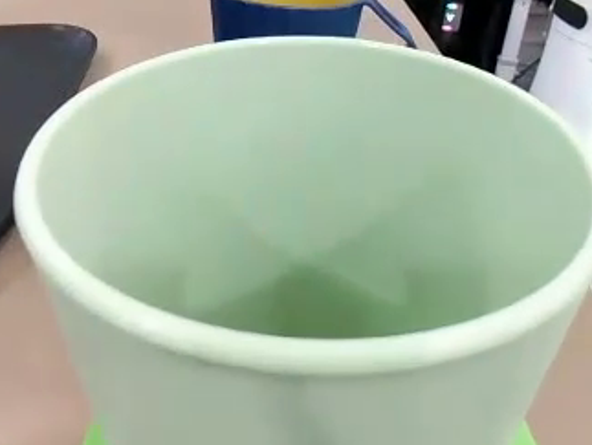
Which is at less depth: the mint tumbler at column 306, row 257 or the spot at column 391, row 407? spot at column 391, row 407
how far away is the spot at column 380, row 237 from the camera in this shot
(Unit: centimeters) 13.3
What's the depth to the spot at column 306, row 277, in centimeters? 14.2
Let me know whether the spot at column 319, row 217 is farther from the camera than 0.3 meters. No.
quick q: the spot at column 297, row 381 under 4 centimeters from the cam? No.
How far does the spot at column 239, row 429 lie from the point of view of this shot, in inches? 2.7
